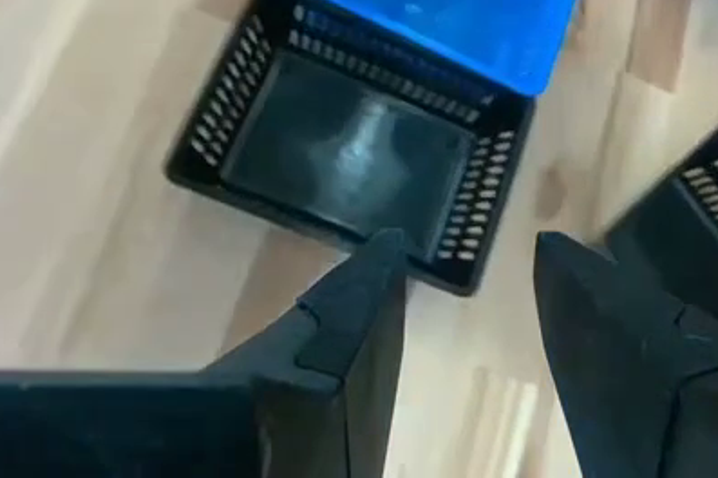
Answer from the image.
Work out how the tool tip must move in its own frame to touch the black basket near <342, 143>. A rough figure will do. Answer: It's 6 centimeters left, 5 centimeters down and 22 centimeters forward in the gripper's frame.
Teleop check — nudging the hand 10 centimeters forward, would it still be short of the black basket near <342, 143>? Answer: yes
